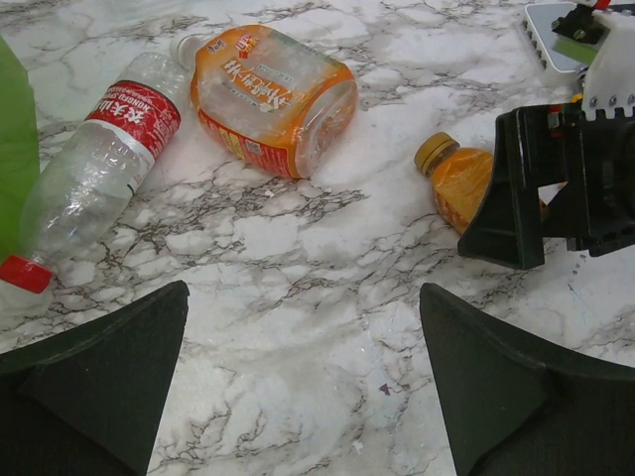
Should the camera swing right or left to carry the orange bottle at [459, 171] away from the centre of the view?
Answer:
left
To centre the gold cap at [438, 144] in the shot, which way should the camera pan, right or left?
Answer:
right
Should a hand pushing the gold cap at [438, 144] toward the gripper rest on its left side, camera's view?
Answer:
no
